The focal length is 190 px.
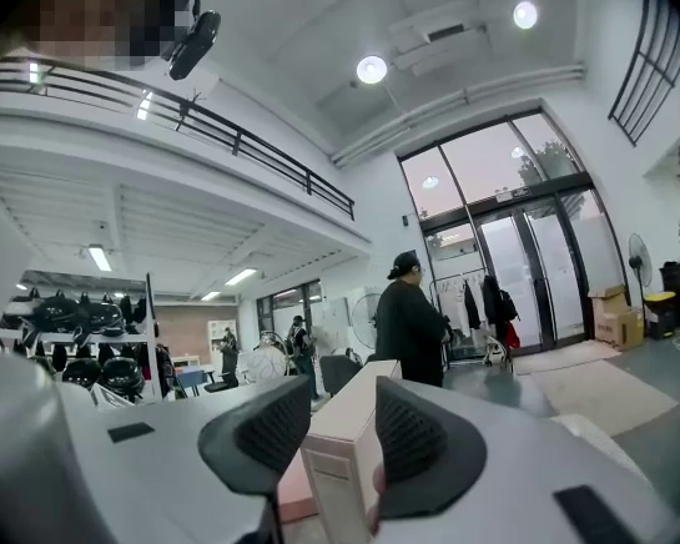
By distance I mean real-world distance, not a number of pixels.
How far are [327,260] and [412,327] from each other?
3.432m

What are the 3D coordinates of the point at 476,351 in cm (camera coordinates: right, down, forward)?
(234.3, 134.0, 264.6)

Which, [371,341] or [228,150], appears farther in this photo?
[371,341]

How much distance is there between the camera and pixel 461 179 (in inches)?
121.86

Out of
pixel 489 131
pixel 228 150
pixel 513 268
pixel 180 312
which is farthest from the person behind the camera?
pixel 180 312

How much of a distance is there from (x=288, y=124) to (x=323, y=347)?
455.2 cm

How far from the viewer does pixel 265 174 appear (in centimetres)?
193.1

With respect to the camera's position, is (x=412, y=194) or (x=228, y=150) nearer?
(x=228, y=150)

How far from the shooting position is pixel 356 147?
380.8cm

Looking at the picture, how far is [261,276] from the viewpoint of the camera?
3.755m

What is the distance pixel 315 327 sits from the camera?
3789 mm

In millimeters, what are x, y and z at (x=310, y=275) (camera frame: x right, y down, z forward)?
(-738, 74, 4606)

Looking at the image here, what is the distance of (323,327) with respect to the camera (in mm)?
3656

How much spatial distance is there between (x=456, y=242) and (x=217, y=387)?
4913 millimetres

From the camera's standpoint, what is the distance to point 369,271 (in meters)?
3.701

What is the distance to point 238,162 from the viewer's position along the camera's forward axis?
166.7 cm

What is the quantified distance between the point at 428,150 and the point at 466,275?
2884mm
